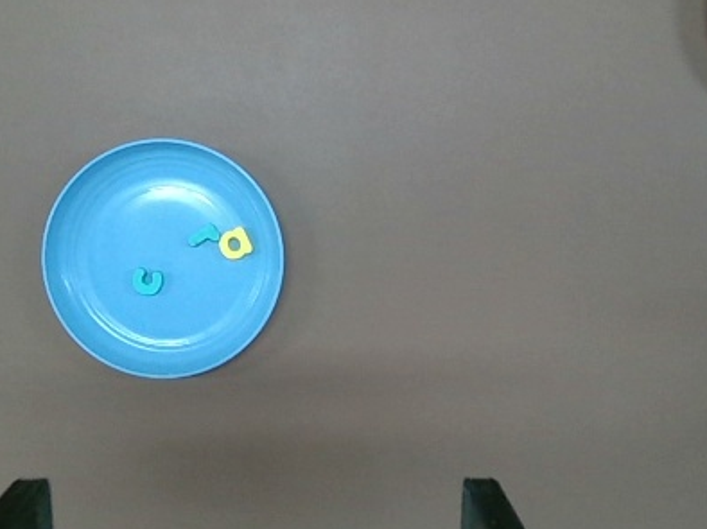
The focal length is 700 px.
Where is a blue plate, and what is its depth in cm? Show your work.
Pixel: (160, 307)
Edges: (42, 258), (282, 258)
Size in the image = 282 - 42 = 240 px
True size ≈ 19.7 cm
Depth = focal length * true size / size in the image = 700 * 19.7 / 240 = 57.5 cm
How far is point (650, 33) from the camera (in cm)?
59.2
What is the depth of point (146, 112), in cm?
58.6
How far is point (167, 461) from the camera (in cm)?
60.3
